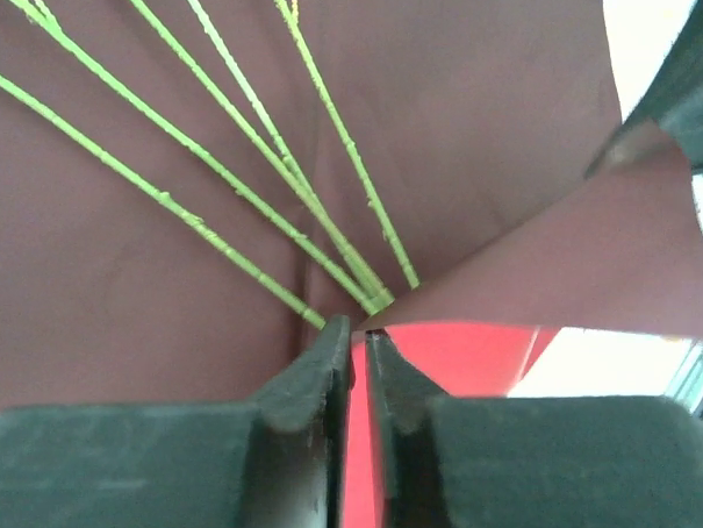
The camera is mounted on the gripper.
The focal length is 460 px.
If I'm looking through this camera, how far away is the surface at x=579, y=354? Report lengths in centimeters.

33.9cm or so.

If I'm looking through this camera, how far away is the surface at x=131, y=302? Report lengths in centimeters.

23.3cm or so.

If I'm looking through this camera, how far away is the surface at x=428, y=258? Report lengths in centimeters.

30.2cm or so.

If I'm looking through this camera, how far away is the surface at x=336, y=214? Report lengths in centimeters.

28.4cm or so.

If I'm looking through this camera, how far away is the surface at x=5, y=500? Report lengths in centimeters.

3.0cm or so.

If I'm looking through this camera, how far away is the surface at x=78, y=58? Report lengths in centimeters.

24.3cm or so.

